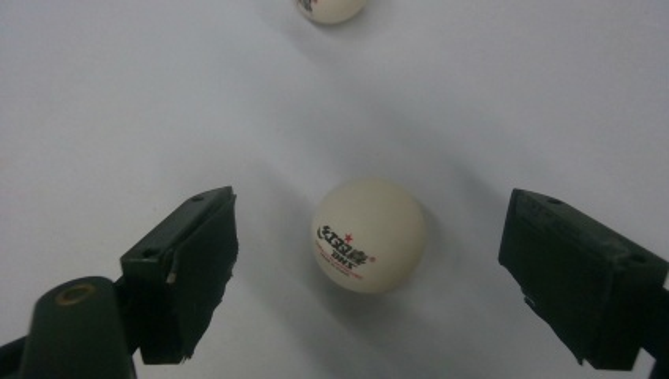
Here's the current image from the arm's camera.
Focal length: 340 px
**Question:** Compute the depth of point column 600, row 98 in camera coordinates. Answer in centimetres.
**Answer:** Its depth is about 16.2 centimeters.

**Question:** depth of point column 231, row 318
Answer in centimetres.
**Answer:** Maybe 13.3 centimeters.

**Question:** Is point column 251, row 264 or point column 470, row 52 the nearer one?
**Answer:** That would be point column 251, row 264.

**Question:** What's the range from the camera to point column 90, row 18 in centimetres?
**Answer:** About 17.0 centimeters.

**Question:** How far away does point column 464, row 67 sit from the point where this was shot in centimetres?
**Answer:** It's 16.6 centimeters away.

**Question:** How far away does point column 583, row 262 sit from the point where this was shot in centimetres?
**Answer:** Close to 6.6 centimeters.

